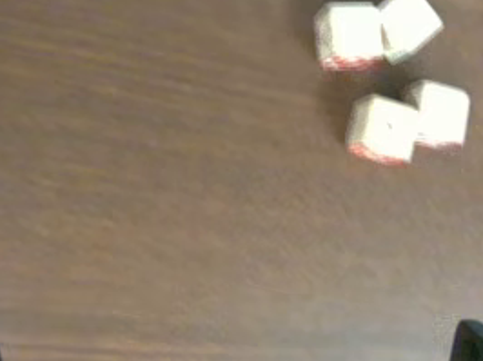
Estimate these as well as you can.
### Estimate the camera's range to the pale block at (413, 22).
36.0 cm

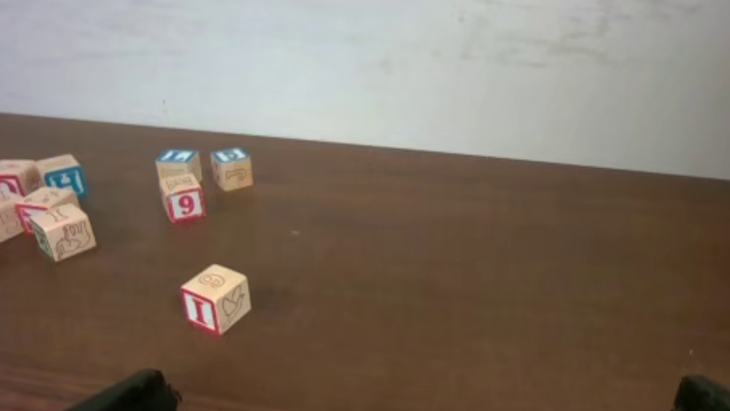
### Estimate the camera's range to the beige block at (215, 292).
33.1 cm

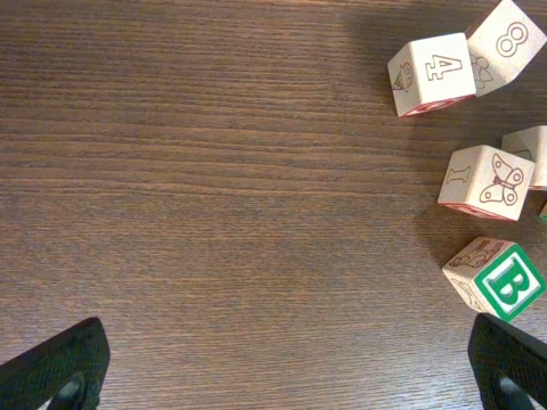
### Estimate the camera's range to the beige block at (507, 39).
17.8 cm

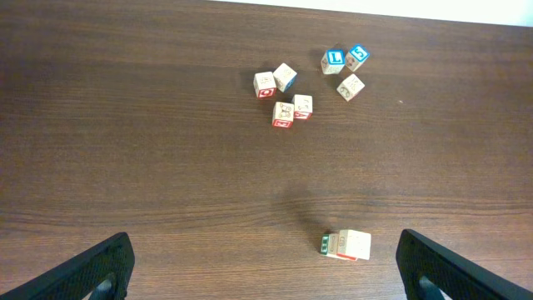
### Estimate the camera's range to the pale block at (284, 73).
45.6 cm

